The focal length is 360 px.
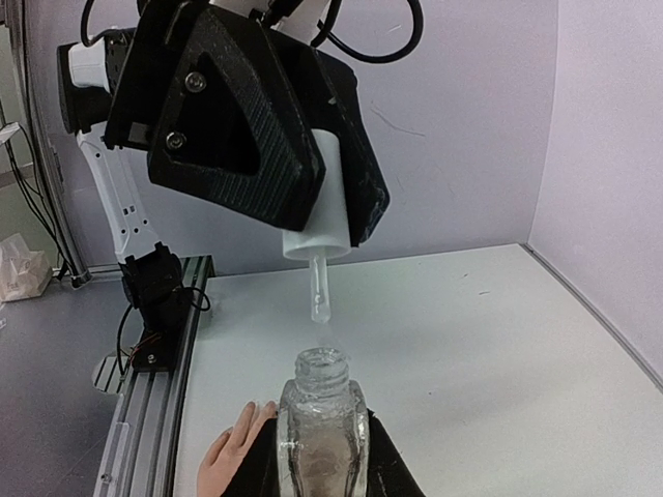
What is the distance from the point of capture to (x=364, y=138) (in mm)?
94

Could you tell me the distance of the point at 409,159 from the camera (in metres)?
0.677

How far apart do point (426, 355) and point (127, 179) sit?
492 millimetres

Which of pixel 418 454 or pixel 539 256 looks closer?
pixel 418 454

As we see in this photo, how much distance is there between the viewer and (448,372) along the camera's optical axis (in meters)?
0.467

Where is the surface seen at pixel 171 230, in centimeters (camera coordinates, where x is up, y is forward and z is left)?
(3.9, 69.1, 31.5)

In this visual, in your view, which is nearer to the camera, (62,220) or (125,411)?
(125,411)

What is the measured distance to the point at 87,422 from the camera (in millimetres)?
378

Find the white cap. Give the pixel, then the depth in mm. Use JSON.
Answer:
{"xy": [322, 222], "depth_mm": 78}

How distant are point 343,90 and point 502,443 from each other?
0.432 metres

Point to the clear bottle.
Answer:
[319, 436]

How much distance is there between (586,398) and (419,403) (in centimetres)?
25.6

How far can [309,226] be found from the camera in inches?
3.08

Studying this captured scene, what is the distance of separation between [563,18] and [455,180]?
1.512 feet

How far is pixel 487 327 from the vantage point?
0.539 m

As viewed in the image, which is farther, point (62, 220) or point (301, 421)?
point (62, 220)

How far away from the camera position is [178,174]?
0.347 ft

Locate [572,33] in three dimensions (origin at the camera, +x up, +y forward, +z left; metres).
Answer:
(0.451, 0.524, -0.518)

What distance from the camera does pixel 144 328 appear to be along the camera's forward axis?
0.531m
